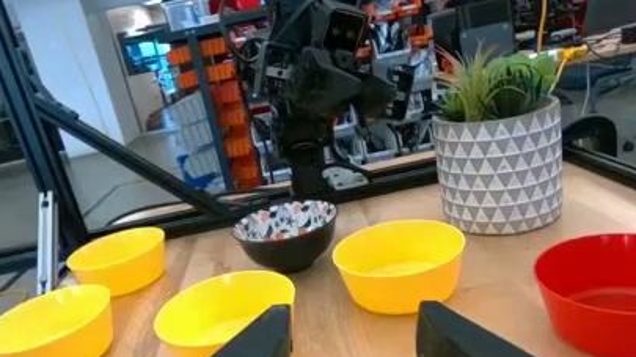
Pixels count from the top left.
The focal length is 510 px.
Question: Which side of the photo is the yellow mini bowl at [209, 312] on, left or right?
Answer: left

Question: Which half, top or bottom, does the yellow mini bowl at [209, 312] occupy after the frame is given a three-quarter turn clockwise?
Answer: bottom

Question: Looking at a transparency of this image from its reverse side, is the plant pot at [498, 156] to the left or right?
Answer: left

